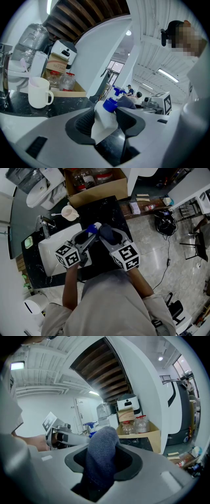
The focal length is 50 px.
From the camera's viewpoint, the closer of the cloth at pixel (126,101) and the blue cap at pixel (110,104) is the blue cap.
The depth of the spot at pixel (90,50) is 86 cm.
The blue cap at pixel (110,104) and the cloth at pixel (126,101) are 6 cm apart.
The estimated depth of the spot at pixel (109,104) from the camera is 9 cm.
